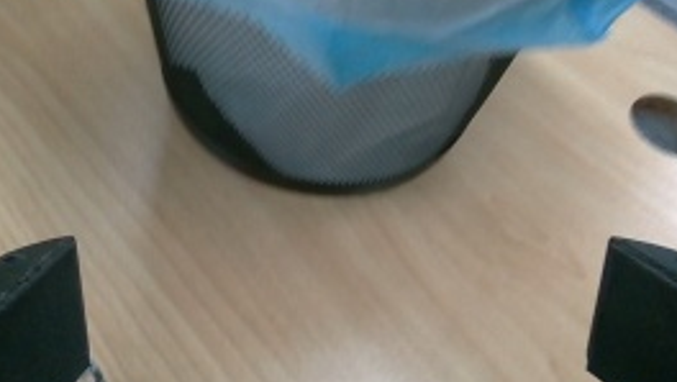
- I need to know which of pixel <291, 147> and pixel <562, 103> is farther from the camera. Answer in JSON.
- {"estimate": "pixel <562, 103>"}
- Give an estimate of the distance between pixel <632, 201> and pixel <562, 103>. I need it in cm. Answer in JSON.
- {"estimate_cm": 7.3}
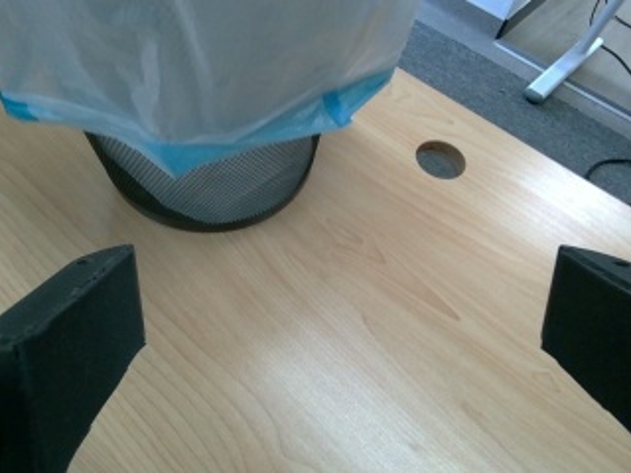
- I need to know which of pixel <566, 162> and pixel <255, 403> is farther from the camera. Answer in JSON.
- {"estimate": "pixel <566, 162>"}
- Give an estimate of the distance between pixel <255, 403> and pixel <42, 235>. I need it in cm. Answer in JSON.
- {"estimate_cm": 21.6}
